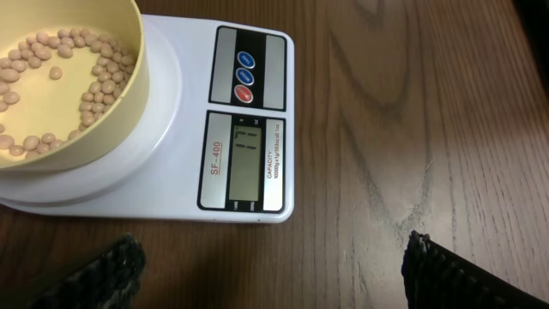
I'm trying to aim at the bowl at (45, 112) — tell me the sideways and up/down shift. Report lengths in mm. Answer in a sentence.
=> For a straight-on approach to the bowl, shift the end effector 135 millimeters left and 23 millimeters up.
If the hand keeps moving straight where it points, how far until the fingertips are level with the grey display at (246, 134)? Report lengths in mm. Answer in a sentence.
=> Projected onto the approach axis, the distance from the fingertips to the grey display at (246, 134) comes to 109 millimeters.
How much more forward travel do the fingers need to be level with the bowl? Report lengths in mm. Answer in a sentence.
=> Ignoring sideways offset, the bowl is ahead of the fingertips along the gripper's axis by 85 millimeters.
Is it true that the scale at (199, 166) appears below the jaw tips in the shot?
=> No.
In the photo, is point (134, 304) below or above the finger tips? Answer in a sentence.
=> In the photo, point (134, 304) is below the finger tips.
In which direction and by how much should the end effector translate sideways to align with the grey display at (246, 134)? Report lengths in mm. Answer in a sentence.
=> The left-right offset of the grey display at (246, 134) with respect to the end effector is 20 millimeters left.
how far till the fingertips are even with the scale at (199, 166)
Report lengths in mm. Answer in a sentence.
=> In the gripper's forward direction, the gap from the tips to the scale measures 87 millimeters.
